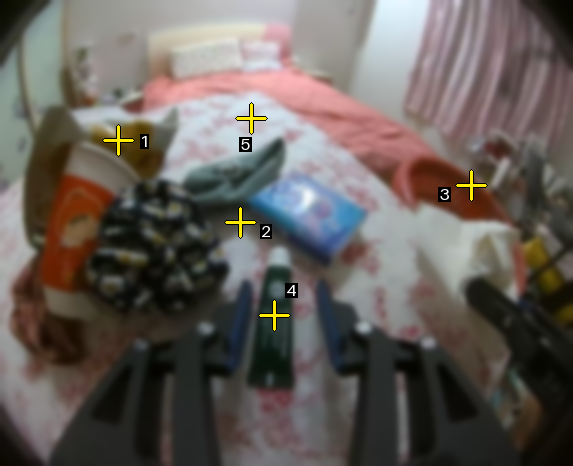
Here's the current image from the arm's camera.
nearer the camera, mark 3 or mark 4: Mark 4
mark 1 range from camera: 89 millimeters
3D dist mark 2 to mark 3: 419 millimeters
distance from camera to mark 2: 161 millimeters
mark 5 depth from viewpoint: 287 millimeters
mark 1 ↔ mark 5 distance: 233 millimeters
